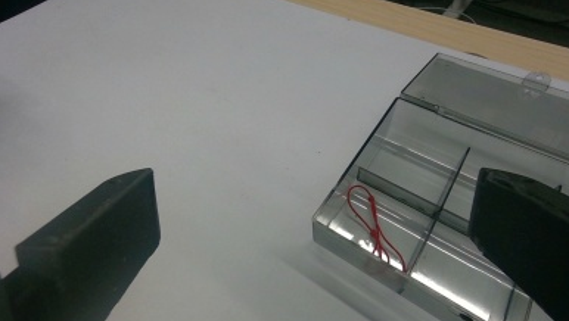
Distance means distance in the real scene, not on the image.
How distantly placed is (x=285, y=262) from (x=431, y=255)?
0.097 m

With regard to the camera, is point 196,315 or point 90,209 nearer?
point 90,209

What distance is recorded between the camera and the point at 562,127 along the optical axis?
0.883 feet

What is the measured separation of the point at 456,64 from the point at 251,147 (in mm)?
222

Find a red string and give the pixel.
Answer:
[375,228]

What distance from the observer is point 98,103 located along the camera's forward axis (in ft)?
1.065

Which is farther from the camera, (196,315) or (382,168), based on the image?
(382,168)

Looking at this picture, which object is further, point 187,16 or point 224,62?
point 187,16

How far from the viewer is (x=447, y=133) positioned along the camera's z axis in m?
0.243

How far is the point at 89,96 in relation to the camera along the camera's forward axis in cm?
33.2

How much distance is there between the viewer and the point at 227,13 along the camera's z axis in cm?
40.8

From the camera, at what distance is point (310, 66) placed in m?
0.336

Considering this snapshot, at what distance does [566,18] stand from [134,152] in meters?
1.856

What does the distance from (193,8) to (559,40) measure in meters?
1.565

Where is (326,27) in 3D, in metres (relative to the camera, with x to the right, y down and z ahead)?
(0.050, -0.158, 0.377)

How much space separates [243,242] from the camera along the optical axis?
0.229 m

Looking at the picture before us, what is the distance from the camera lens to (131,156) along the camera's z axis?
0.921ft

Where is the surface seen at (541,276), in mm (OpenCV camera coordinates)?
(56, 25, 70)
